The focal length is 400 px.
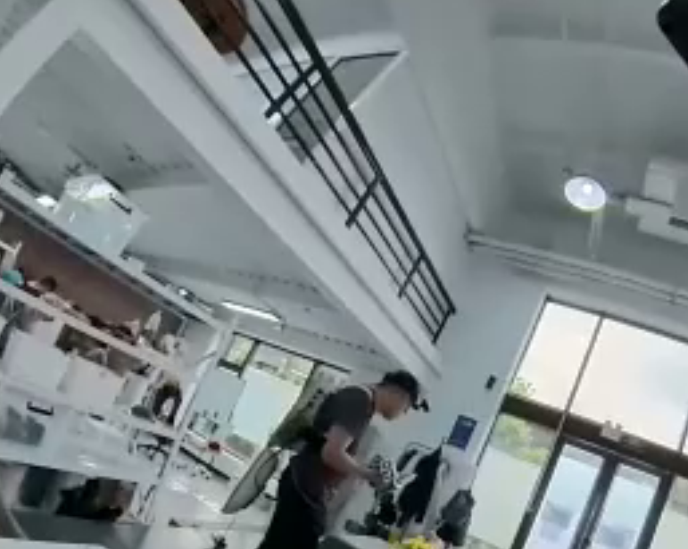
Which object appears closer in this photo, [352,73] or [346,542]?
[346,542]

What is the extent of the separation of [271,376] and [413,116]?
4.700m

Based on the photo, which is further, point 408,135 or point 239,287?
point 239,287

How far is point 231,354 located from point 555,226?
620.0cm

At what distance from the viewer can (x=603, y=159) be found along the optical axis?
4746 mm

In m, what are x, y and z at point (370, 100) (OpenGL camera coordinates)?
(0.196, 1.762, -4.356)

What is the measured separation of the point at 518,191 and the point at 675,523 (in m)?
5.304

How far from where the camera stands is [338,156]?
4112 mm

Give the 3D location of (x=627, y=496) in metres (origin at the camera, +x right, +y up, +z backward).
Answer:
(3.359, -2.537, -3.528)

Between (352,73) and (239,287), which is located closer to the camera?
(352,73)

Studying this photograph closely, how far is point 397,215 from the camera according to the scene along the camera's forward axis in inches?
188.46

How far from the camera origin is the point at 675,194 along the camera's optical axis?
364.9 cm

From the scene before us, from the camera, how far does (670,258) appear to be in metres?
4.590

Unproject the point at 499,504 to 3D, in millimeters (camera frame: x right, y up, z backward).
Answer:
(1856, -2864, -4283)

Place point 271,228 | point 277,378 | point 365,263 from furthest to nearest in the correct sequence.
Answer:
point 277,378 > point 365,263 > point 271,228

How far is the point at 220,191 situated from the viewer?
3193mm

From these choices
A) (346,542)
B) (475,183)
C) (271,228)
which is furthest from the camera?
(475,183)

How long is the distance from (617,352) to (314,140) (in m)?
4.478

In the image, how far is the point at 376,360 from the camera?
6.112m

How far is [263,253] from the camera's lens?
15.212 feet

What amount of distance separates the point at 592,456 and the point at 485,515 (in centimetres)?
164.6

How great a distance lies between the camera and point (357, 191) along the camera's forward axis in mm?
4293

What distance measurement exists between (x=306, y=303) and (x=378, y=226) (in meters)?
1.304
